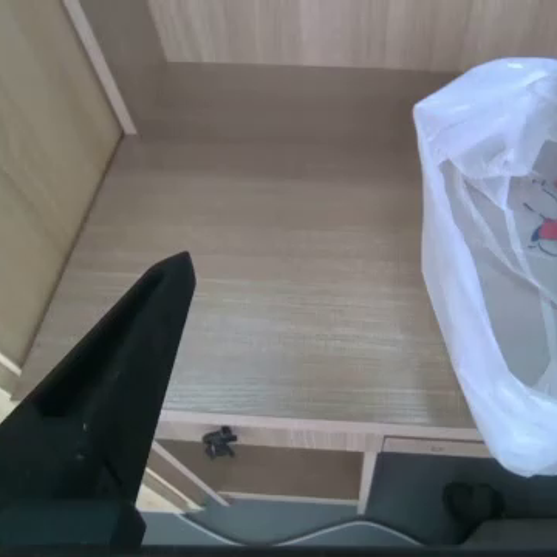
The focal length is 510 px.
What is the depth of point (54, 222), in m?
0.47
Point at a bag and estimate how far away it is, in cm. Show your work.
Location: (543, 279)
Edge pixels: (527, 59), (553, 474)
Size in pixels = sqrt((553 - 527)^2 + (474 - 59)^2) = 416 px
Real size ≈ 34.4 cm
Depth = focal length * real size / size in pixels = 510 * 34.4 / 416 = 42.2 cm
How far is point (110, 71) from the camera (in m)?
0.51
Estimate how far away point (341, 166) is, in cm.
54.9
